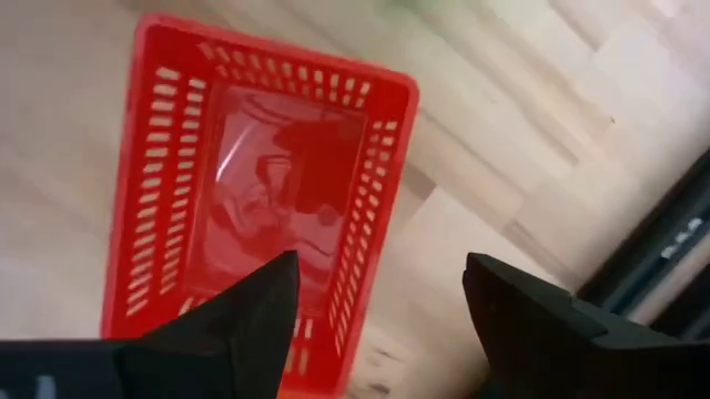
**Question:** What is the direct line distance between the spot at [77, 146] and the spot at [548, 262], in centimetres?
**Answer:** 29cm

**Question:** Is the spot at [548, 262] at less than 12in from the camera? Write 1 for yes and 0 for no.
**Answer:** 1

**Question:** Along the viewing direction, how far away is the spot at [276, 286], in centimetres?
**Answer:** 8cm

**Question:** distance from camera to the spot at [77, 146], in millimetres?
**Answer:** 200mm

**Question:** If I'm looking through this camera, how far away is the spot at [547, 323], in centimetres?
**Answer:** 7cm

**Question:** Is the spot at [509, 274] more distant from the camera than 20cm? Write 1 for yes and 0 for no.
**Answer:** 0

